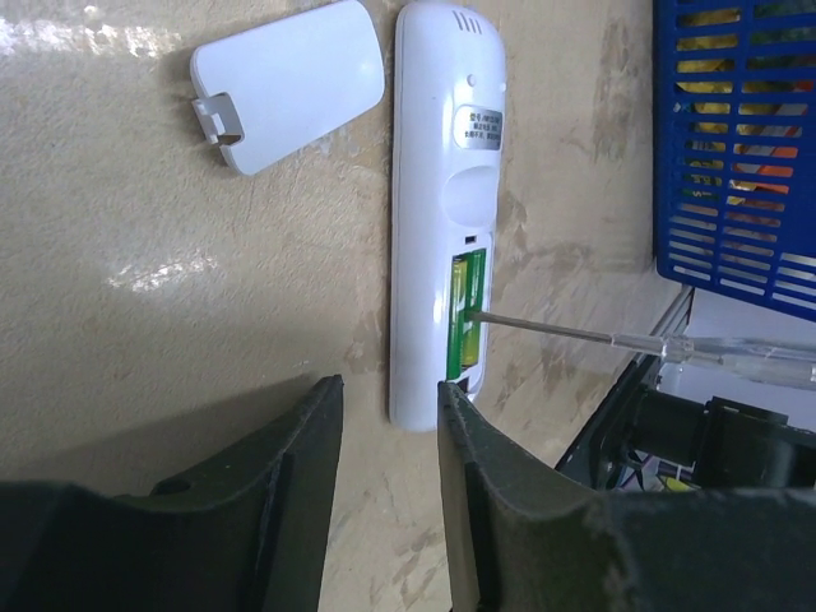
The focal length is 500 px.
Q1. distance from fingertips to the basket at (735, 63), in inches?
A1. About 13in.

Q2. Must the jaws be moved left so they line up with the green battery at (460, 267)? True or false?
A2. False.

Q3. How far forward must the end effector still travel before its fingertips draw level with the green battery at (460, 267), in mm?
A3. 41mm or so.

